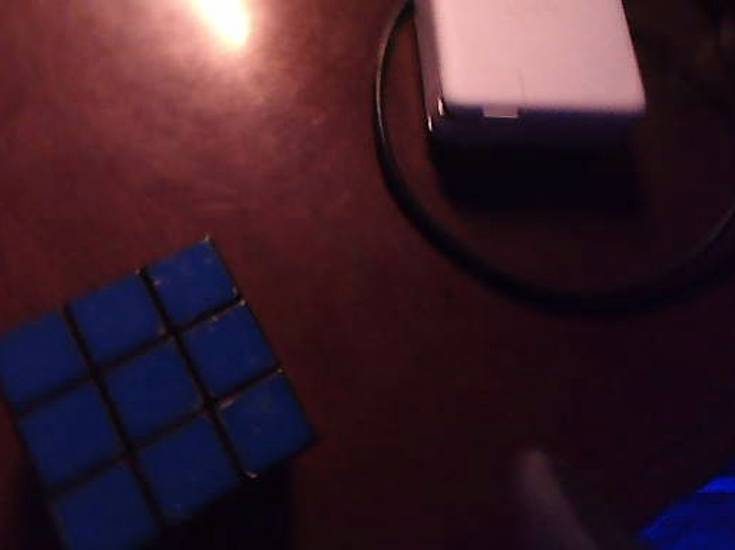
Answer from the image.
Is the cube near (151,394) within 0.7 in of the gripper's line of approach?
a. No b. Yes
a
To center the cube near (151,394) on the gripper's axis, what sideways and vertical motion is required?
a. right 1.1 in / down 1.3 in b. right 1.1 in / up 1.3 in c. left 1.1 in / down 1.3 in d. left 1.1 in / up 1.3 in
c
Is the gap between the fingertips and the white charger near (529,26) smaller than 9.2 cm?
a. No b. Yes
a
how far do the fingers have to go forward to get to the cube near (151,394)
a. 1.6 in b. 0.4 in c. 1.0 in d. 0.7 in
a
